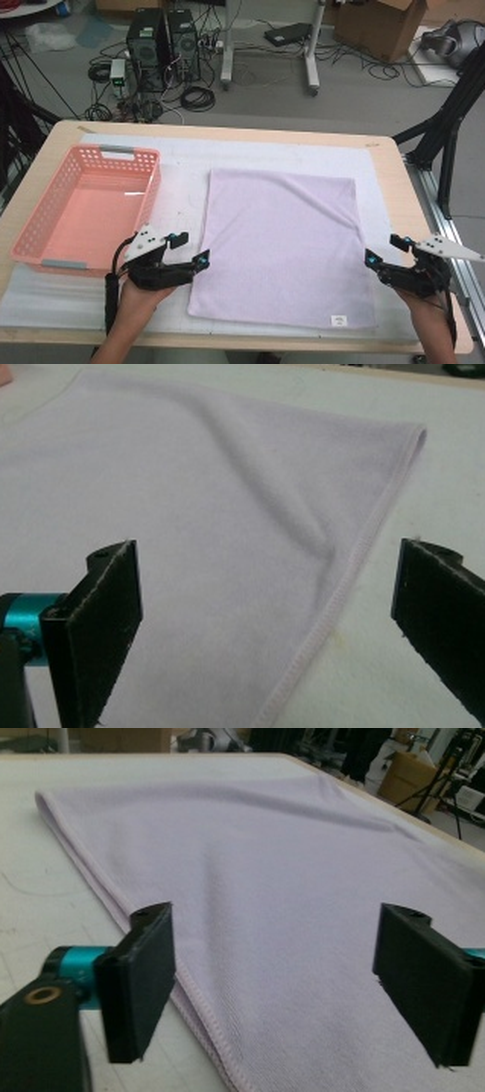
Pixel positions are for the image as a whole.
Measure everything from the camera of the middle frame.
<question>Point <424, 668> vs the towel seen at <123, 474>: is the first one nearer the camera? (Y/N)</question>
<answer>Y.</answer>
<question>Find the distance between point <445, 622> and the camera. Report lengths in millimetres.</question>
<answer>84 mm.</answer>
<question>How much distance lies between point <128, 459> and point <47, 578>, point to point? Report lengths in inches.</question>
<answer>5.1 in.</answer>
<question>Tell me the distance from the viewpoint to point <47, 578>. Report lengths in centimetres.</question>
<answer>21.1 cm.</answer>
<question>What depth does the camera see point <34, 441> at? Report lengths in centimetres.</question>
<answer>33.4 cm.</answer>
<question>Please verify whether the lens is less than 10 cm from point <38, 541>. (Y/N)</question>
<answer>N.</answer>
